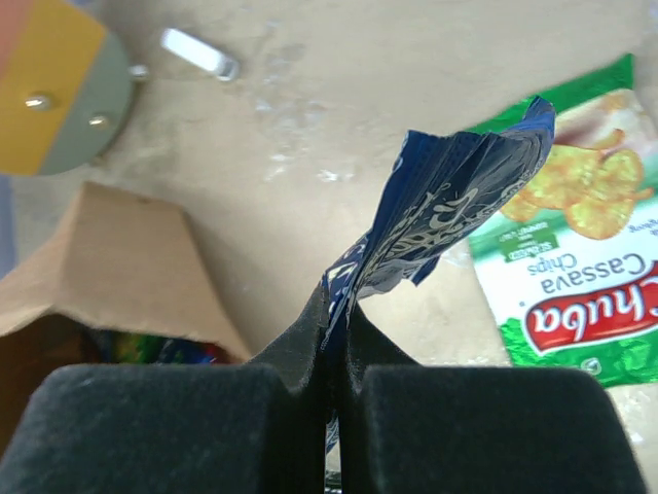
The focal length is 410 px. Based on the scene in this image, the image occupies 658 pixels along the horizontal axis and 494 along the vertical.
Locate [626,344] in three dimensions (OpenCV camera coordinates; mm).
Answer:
(269, 85, 368)

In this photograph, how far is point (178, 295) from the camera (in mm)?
368

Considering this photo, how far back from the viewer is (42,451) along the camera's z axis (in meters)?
0.03

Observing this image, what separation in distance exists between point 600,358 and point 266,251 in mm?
379

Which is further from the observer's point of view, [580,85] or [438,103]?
[438,103]

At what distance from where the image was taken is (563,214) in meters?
0.38

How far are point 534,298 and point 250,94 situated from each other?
1.357 ft

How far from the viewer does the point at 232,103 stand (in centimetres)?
53.1

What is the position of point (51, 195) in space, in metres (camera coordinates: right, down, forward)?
(-0.477, -0.096, 0.670)

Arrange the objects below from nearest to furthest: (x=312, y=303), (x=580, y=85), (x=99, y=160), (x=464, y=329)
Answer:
(x=312, y=303)
(x=580, y=85)
(x=464, y=329)
(x=99, y=160)

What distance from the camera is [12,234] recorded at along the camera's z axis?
713 mm

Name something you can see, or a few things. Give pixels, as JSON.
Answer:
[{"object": "blue-and-white foil pouch", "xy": [442, 206]}]

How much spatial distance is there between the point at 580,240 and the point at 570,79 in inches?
6.12

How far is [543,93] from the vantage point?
0.38m

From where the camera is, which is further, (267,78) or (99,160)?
(99,160)

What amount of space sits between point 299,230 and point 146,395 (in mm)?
468

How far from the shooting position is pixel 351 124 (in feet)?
1.54

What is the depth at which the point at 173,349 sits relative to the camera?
0.47 metres
